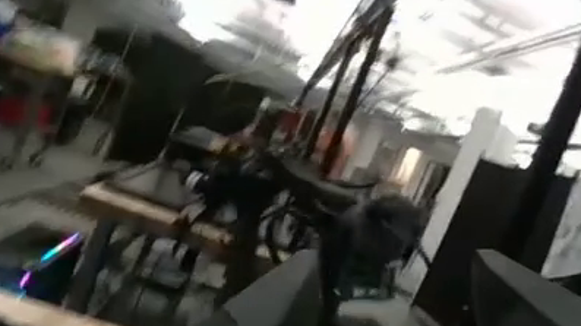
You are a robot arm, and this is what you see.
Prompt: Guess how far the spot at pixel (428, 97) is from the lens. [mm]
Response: 4845

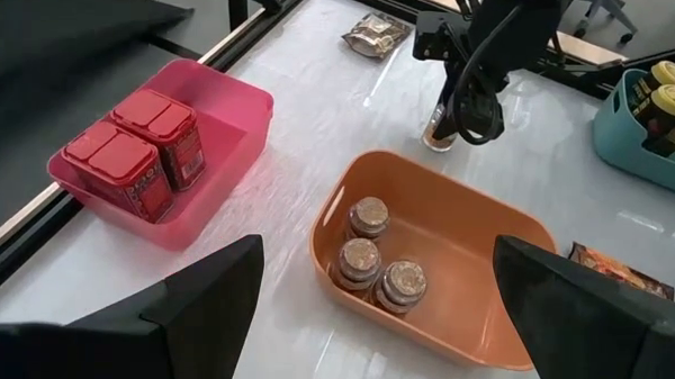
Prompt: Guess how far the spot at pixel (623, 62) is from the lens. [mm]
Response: 548

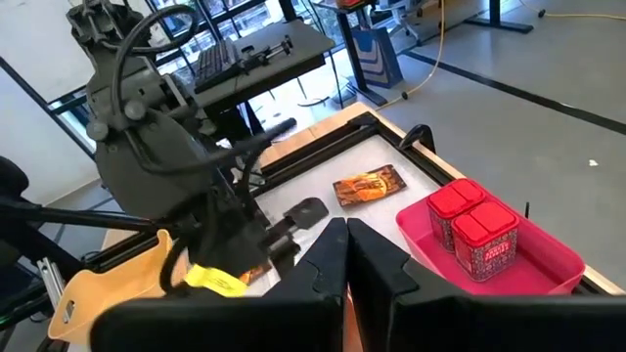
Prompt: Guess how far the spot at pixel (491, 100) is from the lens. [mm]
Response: 2183

